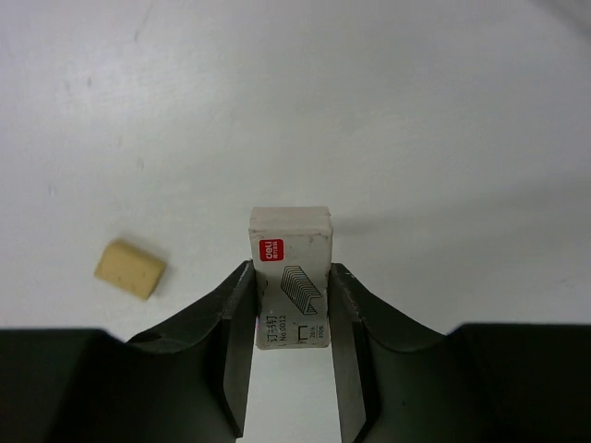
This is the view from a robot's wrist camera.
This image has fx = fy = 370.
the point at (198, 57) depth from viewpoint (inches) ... 7.4
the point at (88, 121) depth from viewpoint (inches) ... 7.5
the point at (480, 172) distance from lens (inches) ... 7.8
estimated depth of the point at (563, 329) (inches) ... 1.3
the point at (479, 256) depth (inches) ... 8.2
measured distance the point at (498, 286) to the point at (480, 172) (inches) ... 2.7
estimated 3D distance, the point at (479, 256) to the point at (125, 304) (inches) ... 8.1
